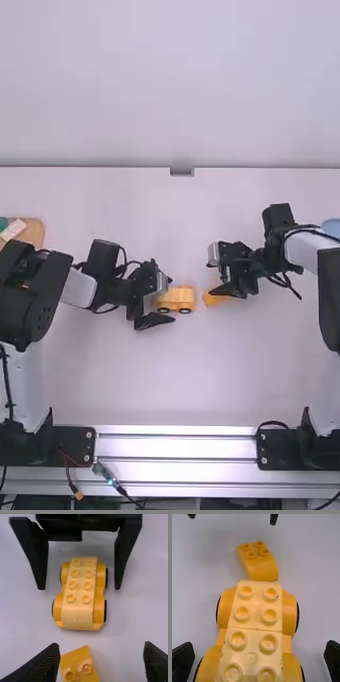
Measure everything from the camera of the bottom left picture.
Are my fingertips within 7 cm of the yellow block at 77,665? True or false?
true

